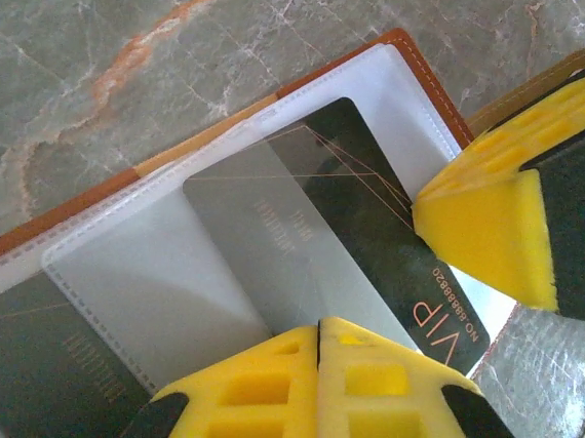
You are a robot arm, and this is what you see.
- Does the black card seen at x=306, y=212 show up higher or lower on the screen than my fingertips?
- higher
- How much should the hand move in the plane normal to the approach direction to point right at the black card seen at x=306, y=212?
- left 0.5 centimeters; up 2.2 centimeters
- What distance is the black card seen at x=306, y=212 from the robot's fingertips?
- 3.2 centimeters
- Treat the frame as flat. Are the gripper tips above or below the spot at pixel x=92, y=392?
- above
